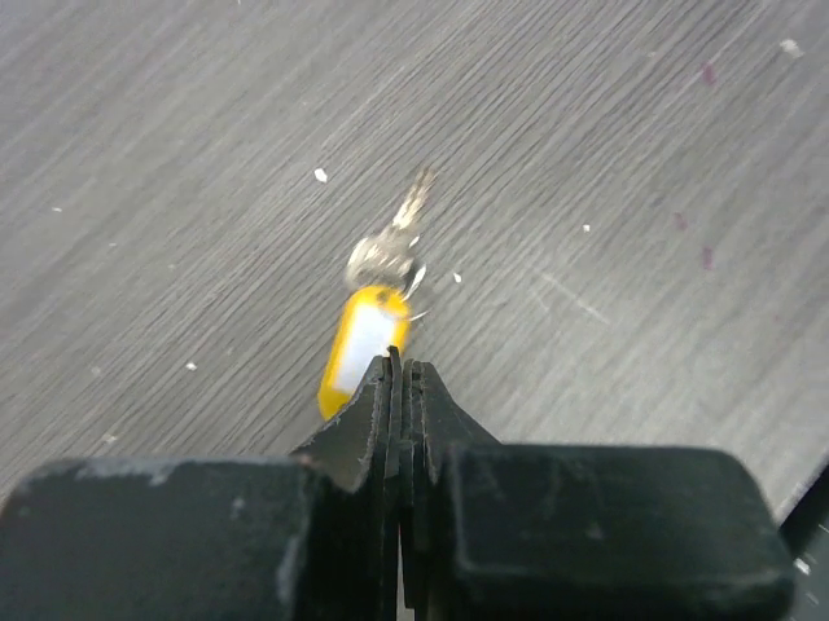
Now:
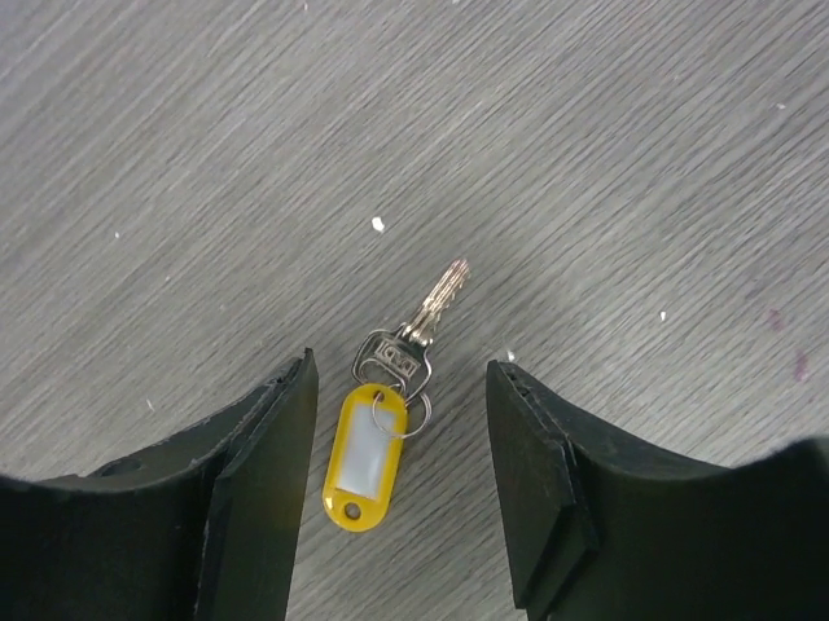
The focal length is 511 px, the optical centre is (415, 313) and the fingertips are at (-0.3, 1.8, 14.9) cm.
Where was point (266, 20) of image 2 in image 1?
[202, 11]
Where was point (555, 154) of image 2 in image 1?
[473, 104]
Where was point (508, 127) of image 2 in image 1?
[429, 85]
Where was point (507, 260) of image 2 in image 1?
[443, 195]
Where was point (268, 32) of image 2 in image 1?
[205, 21]
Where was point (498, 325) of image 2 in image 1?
[442, 251]
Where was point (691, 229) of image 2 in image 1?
[597, 154]
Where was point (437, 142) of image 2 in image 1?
[368, 102]
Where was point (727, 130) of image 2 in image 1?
[612, 74]
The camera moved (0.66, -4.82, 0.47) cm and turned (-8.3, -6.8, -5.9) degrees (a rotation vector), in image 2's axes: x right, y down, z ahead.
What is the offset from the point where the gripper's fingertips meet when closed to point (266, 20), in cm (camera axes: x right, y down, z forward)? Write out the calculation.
Same point in image 1: (202, 11)
Lens distortion: small
Without the rotation = (202, 11) rotated by (8.3, 6.8, 5.9) degrees = (289, -103)
Disparity in y = -103 - 20 = -123 px
Pixels from centre = -103 - 313 = -416 px
Depth = (focal length × move down - pixels from centre × move ahead) / disparity = (511 × (-4.82) - (-416) × 0.47) / (-123) = (-2463.02 - (-195.52)) / (-123) = -2267.5 / (-123) = 18.4 cm
Right of the camera ≈ -5.5 cm
Down from the camera ≈ -10.7 cm
Offset = (right, down, depth) - fingertips = (-5.5, -10.7, 18.4) - (-0.3, 1.8, 14.9) = (-5.2, -12.5, 3.5) cm
Between the fingers? no
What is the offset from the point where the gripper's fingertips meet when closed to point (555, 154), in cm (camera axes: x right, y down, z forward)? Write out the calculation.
Same point in image 1: (473, 104)
Lens distortion: small
Without the rotation = (473, 104) rotated by (8.3, 6.8, 5.9) degrees = (570, 16)
Disparity in y = 16 - 154 = -138 px
Pixels from centre = 16 - 313 = -297 px
Depth = (focal length × move down - pixels from centre × move ahead) / disparity = (511 × (-4.82) - (-297) × 0.47) / (-138) = (-2463.02 - (-139.59)) / (-138) = -2323.43 / (-138) = 16.8 cm
Right of the camera = (x - centre x) × depth / focal length = (555 - 415) × 16.8 / 511 = 4.6 cm
Down from the camera = (y - centre y) × depth / focal length = (154 - 313) × 16.8 / 511 = -5.2 cm
Offset = (right, down, depth) - fingertips = (4.6, -5.2, 16.8) - (-0.3, 1.8, 14.9) = (4.9, -7.0, 1.9) cm
Between the fingers? no
